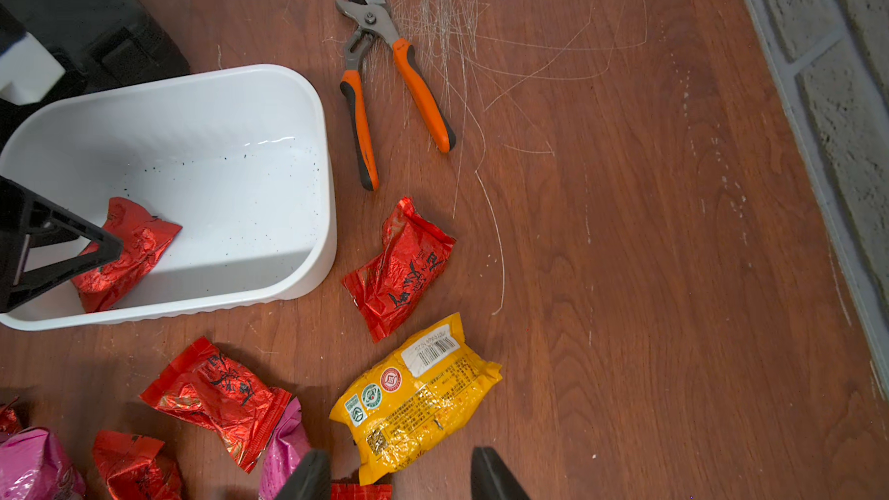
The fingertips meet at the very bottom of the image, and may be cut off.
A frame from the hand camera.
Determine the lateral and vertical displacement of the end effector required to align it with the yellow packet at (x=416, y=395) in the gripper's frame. Go 0.7 centimeters to the right and 7.4 centimeters down.
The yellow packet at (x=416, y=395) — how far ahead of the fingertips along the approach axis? 10.5 centimeters ahead.
